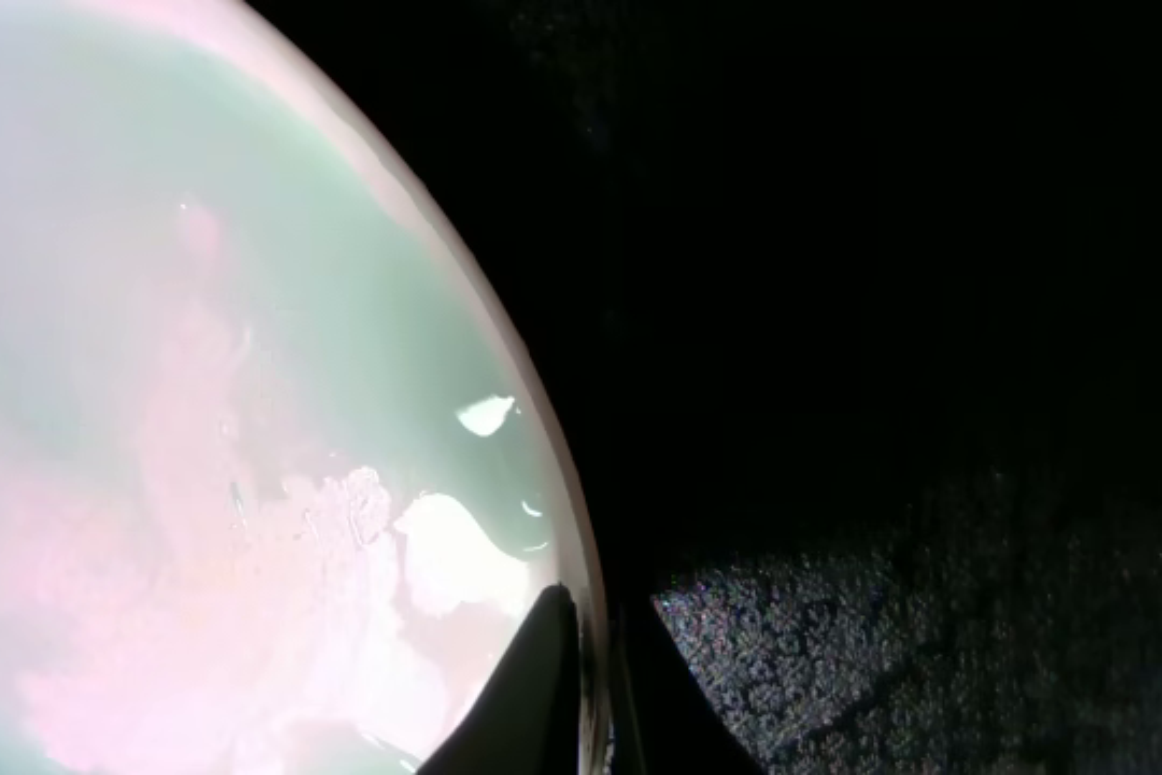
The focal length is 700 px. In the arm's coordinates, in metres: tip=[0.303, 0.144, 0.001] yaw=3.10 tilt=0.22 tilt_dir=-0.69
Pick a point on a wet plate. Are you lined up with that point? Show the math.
Wet plate: pixel (177, 431)
Spot straight below the gripper: (589, 602)
Gap right in the image ≈ -0.065 m
Gap up in the image ≈ 0.022 m
Image right, in the arm's axes = (cos(yaw), sin(yaw)) = (cos(3.10), sin(3.10)) = (-0.999, 0.042)
Image up, in the arm's axes = (-sin(yaw), cos(yaw)) = (-0.042, -0.999)
Move = gap right × image right + gap up × image up = -0.065 × (-0.999, 0.042) + 0.022 × (-0.042, -0.999) = (0.064, -0.025) m
Target = tip + move = (0.303, 0.144) + (0.064, -0.025) = (0.367, 0.119) m
Length of the move = √(0.064² + (-0.025)²) = 0.069 m
Lined up (within 0.02 m)? 0.069 ≥ 0.02, so no
